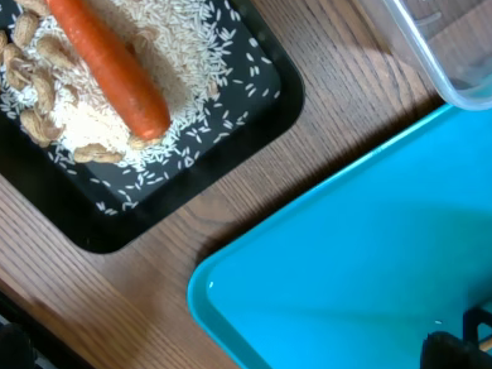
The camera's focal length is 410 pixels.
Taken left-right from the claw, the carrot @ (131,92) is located 56mm left.
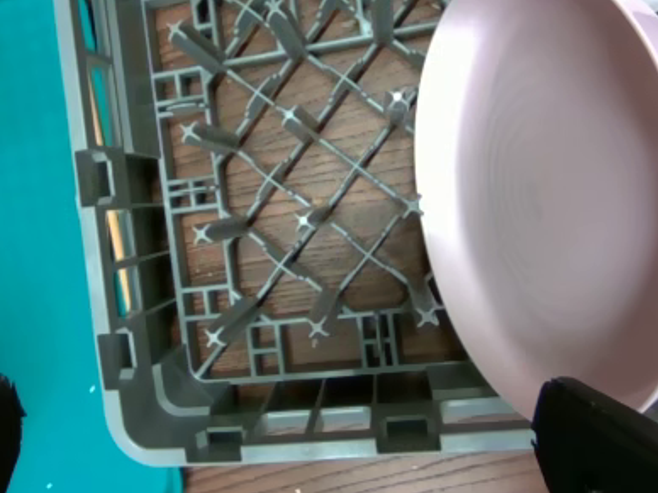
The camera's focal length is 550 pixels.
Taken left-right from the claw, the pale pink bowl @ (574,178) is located 117mm right.
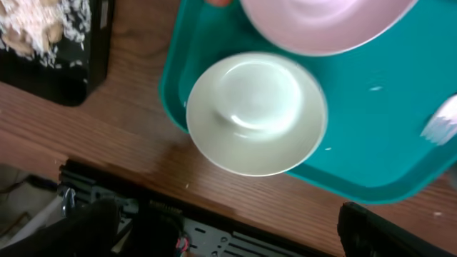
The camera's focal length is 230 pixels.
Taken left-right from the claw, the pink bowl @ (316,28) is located 70mm right.
